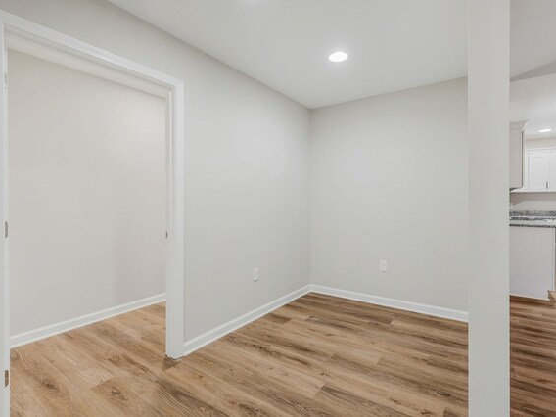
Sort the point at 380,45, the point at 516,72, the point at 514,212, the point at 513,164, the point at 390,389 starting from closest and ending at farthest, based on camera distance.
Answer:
1. the point at 390,389
2. the point at 380,45
3. the point at 516,72
4. the point at 513,164
5. the point at 514,212

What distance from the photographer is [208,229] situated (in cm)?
264

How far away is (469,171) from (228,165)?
6.64ft

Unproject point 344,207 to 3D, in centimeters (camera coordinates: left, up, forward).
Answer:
(-85, 2, 380)

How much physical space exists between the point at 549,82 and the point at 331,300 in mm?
3331

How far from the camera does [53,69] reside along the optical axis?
283cm

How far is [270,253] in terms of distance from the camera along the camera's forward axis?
3.42 meters

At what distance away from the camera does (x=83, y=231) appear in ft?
10.0

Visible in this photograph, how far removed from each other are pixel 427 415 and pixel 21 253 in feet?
10.9

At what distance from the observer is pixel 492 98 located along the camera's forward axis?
127 centimetres

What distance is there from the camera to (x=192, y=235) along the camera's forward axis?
2.49 m

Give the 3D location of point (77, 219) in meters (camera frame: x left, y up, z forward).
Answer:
(1.99, -0.11, 3.01)

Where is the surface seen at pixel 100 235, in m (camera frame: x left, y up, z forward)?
(1.87, -0.28, 3.18)

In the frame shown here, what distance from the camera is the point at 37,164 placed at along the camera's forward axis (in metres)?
2.74

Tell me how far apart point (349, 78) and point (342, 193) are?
4.48ft

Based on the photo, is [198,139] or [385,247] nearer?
[198,139]

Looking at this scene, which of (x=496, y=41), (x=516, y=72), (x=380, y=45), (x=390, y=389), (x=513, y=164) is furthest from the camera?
(x=513, y=164)

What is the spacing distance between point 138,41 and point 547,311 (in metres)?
4.69

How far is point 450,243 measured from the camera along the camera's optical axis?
3.10m

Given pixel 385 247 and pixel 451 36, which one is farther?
pixel 385 247

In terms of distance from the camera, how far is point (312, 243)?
410 cm

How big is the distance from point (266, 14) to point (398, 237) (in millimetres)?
2607

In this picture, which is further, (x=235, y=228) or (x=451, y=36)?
(x=235, y=228)
